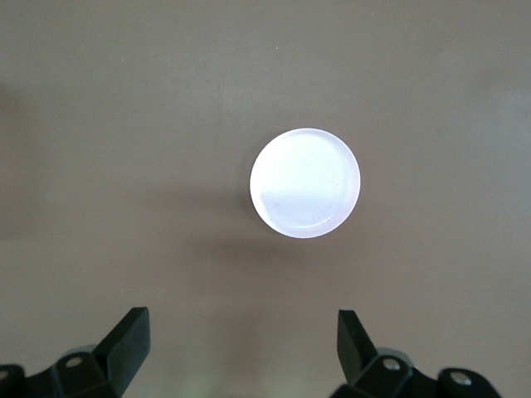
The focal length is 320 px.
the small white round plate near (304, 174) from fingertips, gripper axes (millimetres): right 78 / up 59 / forward 392
